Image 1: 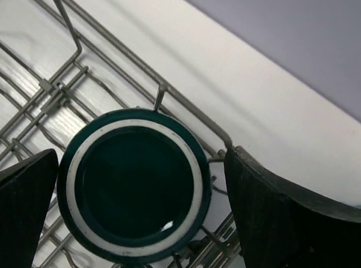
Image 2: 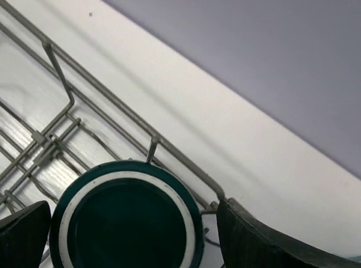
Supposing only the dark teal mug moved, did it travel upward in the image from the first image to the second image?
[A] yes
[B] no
[B]
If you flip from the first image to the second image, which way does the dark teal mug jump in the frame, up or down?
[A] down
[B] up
[A]
